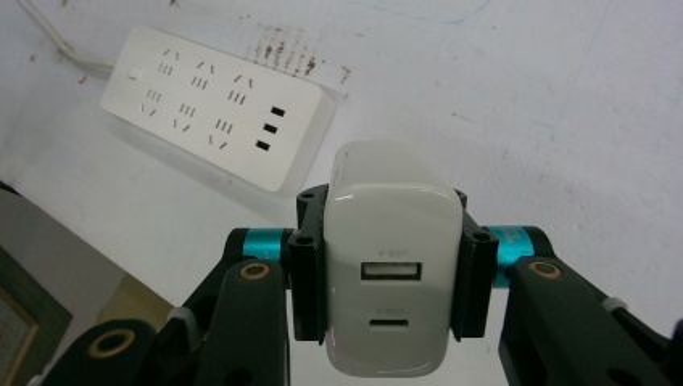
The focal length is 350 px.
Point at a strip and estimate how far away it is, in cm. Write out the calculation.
Pixel: (218, 103)
Endpoints: (195, 158), (238, 58)
Size in pixels = sqrt((238 - 195)**2 + (158 - 58)**2) = 109 px
Physical size ~ 8.9 cm
Distance from the camera = focal length * physical size / size in pixels = 350 * 8.9 / 109 = 28.6 cm
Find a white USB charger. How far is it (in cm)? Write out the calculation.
Pixel: (393, 285)
Endpoints: (326, 258), (458, 258)
Size in pixels = 458 - 326 = 132 px
Physical size ~ 3.1 cm
Distance from the camera = focal length * physical size / size in pixels = 350 * 3.1 / 132 = 8.2 cm
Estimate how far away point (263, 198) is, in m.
0.292
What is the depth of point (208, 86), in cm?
28.8
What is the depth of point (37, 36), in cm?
41.6
